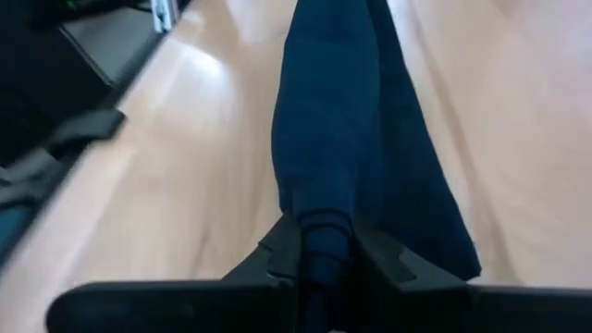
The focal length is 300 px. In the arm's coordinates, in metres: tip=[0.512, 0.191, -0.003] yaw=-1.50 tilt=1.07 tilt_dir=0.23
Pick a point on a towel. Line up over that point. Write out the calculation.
Towel: at (342, 121)
Where the gripper would land: (327, 220)
Error right in the picture ≈ 0.010 m
Error up in the picture ≈ 0.054 m
Picture right, in the arm's axes = (cos(yaw), sin(yaw)) = (cos(-1.50), sin(-1.50)) = (0.071, -0.997)
Picture up, in the arm's axes = (-sin(yaw), cos(yaw)) = (0.997, 0.071)
Move = error right × picture right + error up × picture up = 0.010 × (0.071, -0.997) + 0.054 × (0.997, 0.071) = (0.055, -0.006) m
Target = tip + move = (0.512, 0.191) + (0.055, -0.006) = (0.567, 0.185) m
Length of the move = √(0.055² + (-0.006)²) = 0.055 m
Lined up before moving (within 0.02 m)? 0.055 ≥ 0.02, so no
